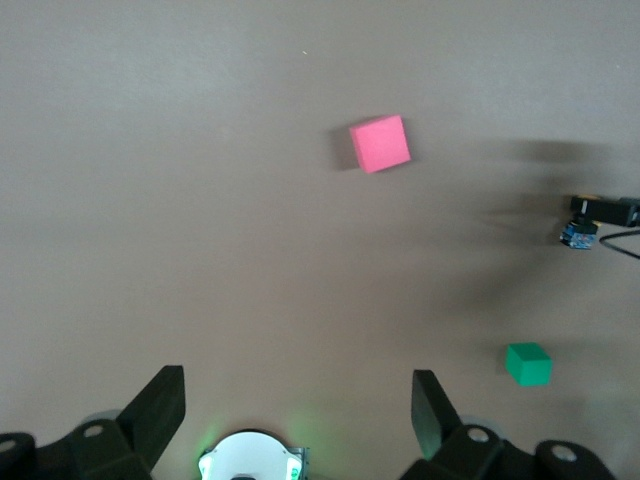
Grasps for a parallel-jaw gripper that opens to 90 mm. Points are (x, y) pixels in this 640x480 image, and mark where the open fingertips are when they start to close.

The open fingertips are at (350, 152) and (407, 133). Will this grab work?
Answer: Yes

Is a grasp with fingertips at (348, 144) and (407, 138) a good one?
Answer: Yes

